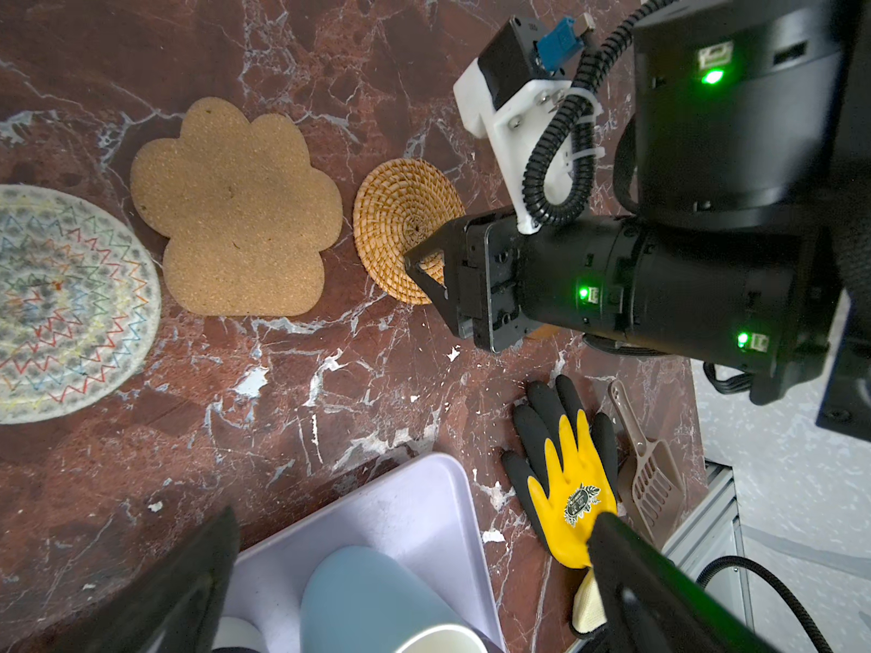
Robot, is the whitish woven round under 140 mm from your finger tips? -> No
